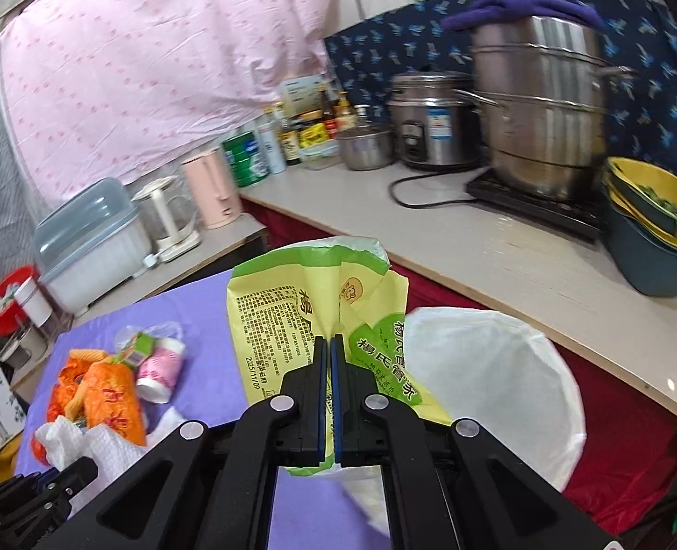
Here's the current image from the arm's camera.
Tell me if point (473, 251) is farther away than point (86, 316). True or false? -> False.
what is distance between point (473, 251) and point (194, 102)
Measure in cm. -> Point (473, 251) and point (194, 102) sit about 100.7 cm from each other.
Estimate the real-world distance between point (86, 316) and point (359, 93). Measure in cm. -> The vector from point (86, 316) to point (359, 93) has a length of 132.8 cm.
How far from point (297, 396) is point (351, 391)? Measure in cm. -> As the crow flies, point (351, 391) to point (297, 396) is 1.7 cm.
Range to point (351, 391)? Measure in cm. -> The estimated depth of point (351, 391) from the camera is 8.8 cm.
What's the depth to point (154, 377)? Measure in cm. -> Seen from the camera, point (154, 377) lies at a depth of 31.5 cm.
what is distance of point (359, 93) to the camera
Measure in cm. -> Point (359, 93) sits 107.0 cm from the camera.
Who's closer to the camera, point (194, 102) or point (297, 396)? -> Measured from the camera, the closer of point (194, 102) and point (297, 396) is point (297, 396).
